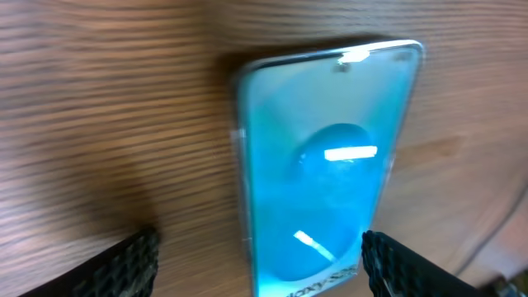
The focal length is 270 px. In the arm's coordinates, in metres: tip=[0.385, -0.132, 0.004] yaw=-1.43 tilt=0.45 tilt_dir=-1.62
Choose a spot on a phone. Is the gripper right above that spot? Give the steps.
Phone: at (323, 98)
Going straight down, the gripper lands at: (248, 220)
Offset right in the image ≈ 0.026 m
Offset up in the image ≈ 0.048 m
Image right, in the arm's axes = (cos(yaw), sin(yaw)) = (cos(-1.43), sin(-1.43)) = (0.140, -0.990)
Image up, in the arm's axes = (-sin(yaw), cos(yaw)) = (0.990, 0.140)
Move = offset right × image right + offset up × image up = 0.026 × (0.140, -0.990) + 0.048 × (0.990, 0.140) = (0.051, -0.019) m
New position = tip + move = (0.385, -0.132) + (0.051, -0.019) = (0.436, -0.151) m
Distance to move = √(0.051² + (-0.019)²) = 0.054 m
Lined up (within 0.02 m)? 0.054 ≥ 0.02, so no
